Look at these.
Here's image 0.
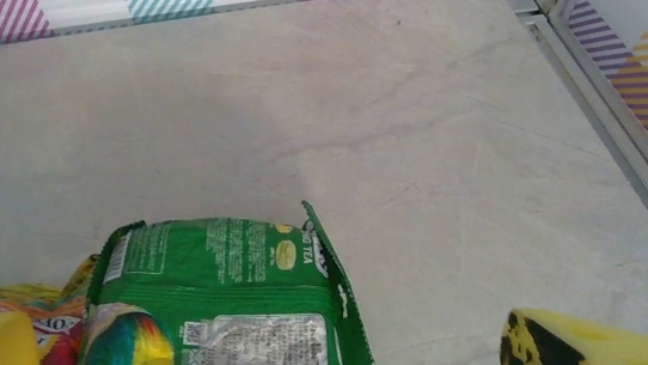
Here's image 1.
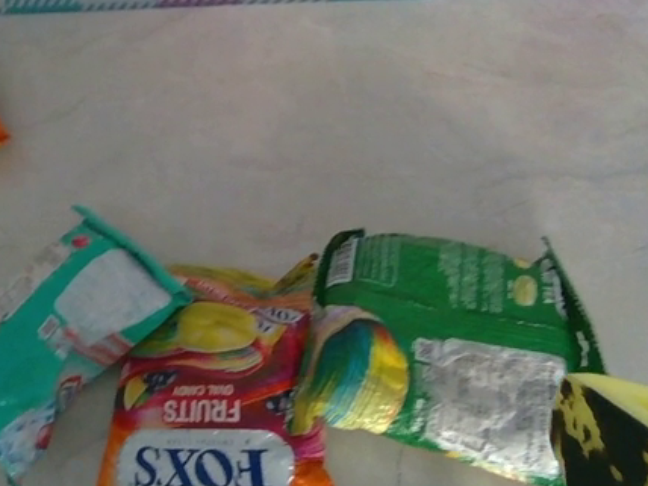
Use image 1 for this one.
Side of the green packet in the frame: right.
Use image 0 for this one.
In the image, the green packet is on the left.
